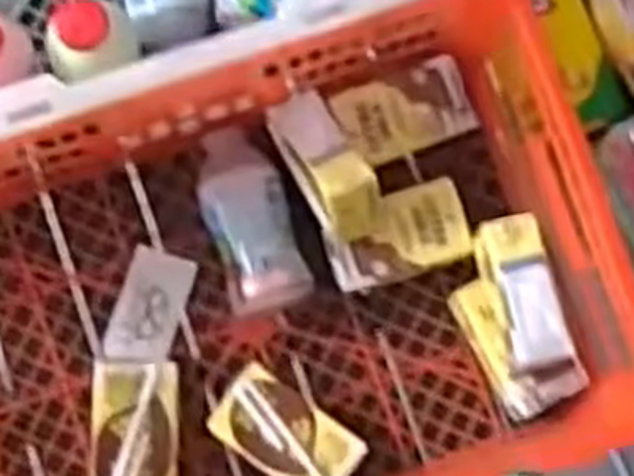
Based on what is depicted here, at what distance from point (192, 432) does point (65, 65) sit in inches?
9.51

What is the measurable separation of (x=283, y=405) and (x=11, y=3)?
31.3 cm

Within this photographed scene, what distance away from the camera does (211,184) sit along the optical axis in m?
0.76

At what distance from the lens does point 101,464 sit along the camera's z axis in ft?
2.43

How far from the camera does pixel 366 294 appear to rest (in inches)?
31.28

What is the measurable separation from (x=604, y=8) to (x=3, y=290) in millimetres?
534

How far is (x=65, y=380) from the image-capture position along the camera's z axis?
0.78 metres

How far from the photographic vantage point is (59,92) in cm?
64.4

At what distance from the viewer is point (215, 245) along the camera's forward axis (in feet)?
2.53

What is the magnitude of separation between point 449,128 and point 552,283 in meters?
0.12

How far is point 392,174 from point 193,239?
0.14m

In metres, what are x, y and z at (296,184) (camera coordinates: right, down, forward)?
(-0.013, -0.033, 0.765)

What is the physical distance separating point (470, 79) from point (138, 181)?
0.22 m

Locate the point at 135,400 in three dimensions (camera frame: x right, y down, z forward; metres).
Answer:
(-0.110, 0.099, 0.748)

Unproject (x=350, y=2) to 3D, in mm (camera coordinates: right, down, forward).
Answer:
(18, -127, 664)

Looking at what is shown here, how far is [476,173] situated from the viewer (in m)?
0.81

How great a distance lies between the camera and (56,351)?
0.78 meters

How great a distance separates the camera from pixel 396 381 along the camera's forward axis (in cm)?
79.3
